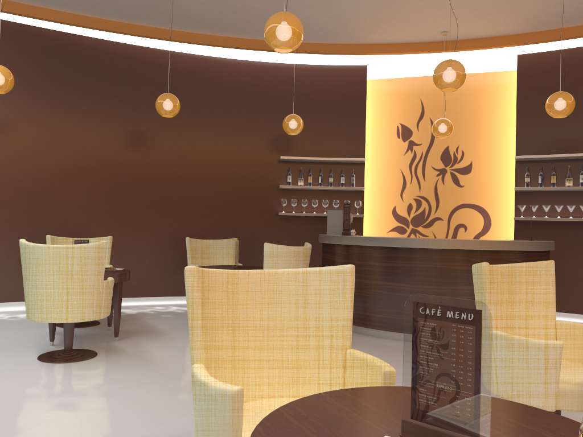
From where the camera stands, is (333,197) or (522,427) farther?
(333,197)

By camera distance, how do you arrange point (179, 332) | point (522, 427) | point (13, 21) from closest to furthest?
point (522, 427), point (179, 332), point (13, 21)

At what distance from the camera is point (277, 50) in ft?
12.7

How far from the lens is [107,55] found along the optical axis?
7236mm

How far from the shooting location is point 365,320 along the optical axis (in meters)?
5.60

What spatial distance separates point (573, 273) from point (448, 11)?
12.9ft

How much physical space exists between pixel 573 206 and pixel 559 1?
263 centimetres

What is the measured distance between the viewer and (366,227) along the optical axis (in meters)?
8.73

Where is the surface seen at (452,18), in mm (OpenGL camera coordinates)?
(2132, 2643, -6669)

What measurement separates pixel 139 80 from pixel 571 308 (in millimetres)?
6933

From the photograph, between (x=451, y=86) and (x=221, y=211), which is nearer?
(x=451, y=86)

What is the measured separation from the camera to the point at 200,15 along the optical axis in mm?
6774

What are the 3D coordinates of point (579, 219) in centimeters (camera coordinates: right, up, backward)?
(384, -1, -673)

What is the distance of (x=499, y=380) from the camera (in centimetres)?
250

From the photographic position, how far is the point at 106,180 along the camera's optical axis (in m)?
7.22

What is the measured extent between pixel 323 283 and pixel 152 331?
3.89 metres

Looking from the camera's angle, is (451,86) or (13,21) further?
(13,21)

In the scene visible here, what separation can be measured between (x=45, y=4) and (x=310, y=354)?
6.47m

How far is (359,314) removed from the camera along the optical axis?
18.6ft

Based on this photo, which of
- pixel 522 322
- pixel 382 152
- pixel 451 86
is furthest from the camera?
pixel 382 152

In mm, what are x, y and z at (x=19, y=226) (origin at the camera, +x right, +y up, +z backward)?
(-3608, -102, -6686)

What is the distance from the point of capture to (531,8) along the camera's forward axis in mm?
6322

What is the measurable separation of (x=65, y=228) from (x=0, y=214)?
2.62ft
